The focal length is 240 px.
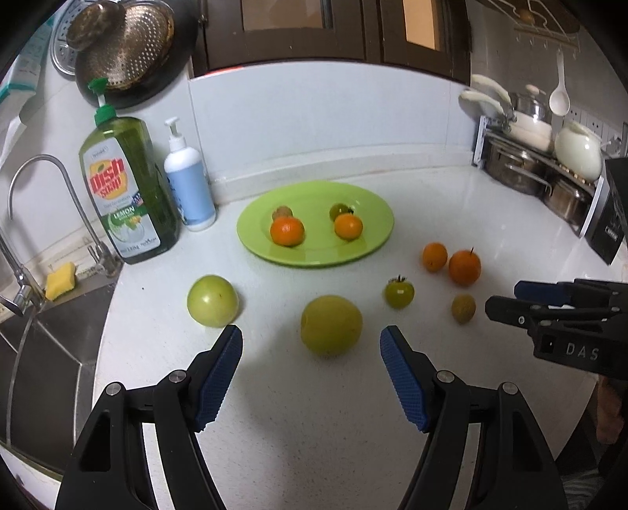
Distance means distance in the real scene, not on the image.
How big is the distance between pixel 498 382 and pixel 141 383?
1.097 ft

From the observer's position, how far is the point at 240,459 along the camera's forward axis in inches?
5.11

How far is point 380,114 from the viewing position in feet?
1.391

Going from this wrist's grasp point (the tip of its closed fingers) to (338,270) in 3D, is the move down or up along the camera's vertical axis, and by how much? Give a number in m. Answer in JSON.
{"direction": "up", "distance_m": 0.030}

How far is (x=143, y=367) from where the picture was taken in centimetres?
18.5

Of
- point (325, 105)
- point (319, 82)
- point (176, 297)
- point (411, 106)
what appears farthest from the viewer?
point (411, 106)

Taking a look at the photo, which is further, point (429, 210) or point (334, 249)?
point (429, 210)

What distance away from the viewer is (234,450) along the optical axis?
135mm

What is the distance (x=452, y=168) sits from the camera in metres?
0.544

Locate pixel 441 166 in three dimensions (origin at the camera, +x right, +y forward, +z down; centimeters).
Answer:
(35.1, 54.2, -27.1)

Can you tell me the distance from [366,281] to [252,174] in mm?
300

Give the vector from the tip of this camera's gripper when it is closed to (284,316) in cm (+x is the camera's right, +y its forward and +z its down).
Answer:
(-2.5, 10.0, 1.4)

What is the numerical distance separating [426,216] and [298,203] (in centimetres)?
21.2

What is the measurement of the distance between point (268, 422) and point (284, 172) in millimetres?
409

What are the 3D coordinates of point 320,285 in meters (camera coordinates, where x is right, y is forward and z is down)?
(0.010, 0.259, 0.021)

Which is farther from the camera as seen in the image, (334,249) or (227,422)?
(334,249)

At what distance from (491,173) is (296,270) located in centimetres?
63.8

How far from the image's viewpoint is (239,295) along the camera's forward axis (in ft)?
0.836

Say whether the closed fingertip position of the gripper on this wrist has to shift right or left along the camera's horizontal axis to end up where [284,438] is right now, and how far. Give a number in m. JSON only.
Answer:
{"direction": "left", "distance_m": 0.019}

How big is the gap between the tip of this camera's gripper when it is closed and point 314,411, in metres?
0.081

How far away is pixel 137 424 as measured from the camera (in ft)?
0.178

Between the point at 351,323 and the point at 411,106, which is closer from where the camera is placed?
the point at 351,323

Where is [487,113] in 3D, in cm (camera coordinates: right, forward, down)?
(55.1, 48.4, -47.7)

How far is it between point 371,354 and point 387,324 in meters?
0.036

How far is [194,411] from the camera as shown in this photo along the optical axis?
2.37 inches

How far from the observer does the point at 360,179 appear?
0.473 m

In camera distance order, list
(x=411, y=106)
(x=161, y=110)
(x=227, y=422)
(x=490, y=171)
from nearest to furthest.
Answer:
1. (x=227, y=422)
2. (x=161, y=110)
3. (x=411, y=106)
4. (x=490, y=171)
